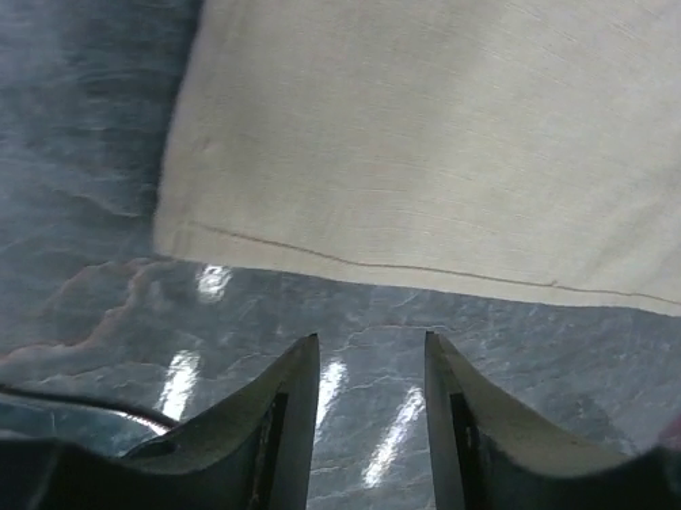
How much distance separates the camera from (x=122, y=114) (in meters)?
0.152

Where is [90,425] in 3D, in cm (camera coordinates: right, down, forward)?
(-9.3, 6.4, 20.0)

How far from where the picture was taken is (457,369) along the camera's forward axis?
0.376 ft

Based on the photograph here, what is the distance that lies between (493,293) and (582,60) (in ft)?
0.350

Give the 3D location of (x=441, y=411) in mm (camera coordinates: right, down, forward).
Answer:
(22, 34, 113)

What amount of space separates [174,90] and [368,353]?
137 millimetres

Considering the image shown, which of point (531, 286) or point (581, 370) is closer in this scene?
point (531, 286)

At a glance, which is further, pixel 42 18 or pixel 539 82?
pixel 539 82

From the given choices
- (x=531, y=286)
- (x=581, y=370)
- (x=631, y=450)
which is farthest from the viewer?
(x=631, y=450)

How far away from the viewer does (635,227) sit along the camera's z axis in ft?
0.861

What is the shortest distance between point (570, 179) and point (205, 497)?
0.216 meters

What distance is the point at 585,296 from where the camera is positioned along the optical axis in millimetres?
278

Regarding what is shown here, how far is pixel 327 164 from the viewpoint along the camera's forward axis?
18.2 cm

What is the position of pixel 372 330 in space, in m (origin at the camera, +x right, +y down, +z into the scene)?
(0.014, 0.033, 0.231)

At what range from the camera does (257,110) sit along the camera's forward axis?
16.4cm

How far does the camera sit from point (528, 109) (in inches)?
7.86

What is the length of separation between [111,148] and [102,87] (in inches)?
0.66

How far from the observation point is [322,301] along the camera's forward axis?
0.212 m

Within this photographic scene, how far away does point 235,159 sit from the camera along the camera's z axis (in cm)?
17.0

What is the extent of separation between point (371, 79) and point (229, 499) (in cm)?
14.1

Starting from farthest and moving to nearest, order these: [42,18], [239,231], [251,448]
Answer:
[239,231] → [42,18] → [251,448]

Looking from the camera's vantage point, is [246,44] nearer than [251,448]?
No

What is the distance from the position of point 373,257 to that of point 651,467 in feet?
0.582
